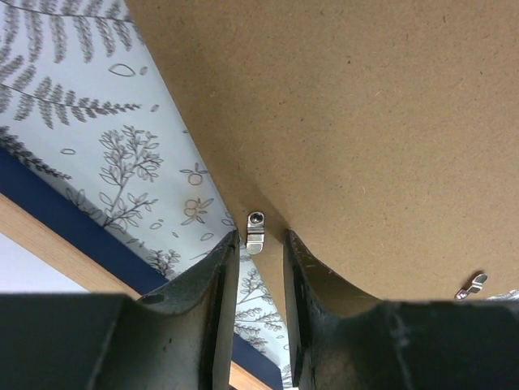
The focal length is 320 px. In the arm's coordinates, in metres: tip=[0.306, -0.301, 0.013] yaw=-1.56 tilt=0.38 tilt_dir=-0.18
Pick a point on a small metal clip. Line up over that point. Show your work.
Small metal clip: at (256, 218)
Going straight down, the gripper lands at: (259, 236)
Error right in the picture ≈ -0.001 m
Error up in the picture ≈ 0.009 m
Picture right, in the arm's axes = (cos(yaw), sin(yaw)) = (cos(-1.56), sin(-1.56)) = (0.011, -1.000)
Picture up, in the arm's axes = (-sin(yaw), cos(yaw)) = (1.000, 0.011)
Move = error right × picture right + error up × picture up = -0.001 × (0.011, -1.000) + 0.009 × (1.000, 0.011) = (0.009, 0.001) m
Goal = tip + move = (0.306, -0.301) + (0.009, 0.001) = (0.315, -0.300) m
Length of the move = √(0.009² + 0.001²) = 0.009 m
Lined up before the move (within 0.02 m)? 0.009 < 0.02, so yes
